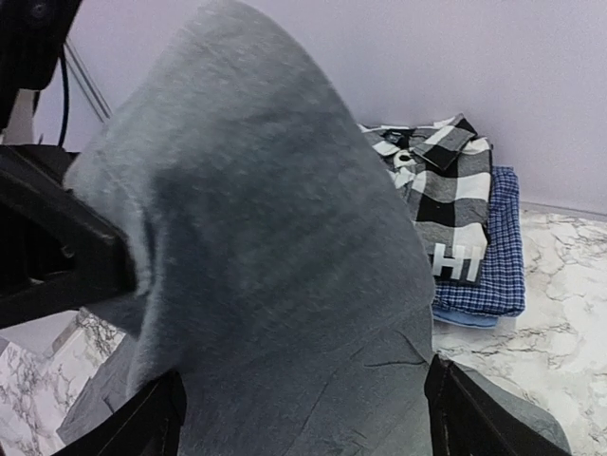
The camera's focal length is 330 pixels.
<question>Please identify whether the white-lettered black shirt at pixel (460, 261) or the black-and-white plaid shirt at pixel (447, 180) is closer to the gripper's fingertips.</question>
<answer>the white-lettered black shirt</answer>
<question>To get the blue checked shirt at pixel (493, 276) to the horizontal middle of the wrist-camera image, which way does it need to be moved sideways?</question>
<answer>left</answer>
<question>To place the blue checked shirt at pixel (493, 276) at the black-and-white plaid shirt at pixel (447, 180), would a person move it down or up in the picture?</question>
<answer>up</answer>
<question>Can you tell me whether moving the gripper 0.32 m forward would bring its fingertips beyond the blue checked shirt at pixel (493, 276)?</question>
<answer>yes</answer>
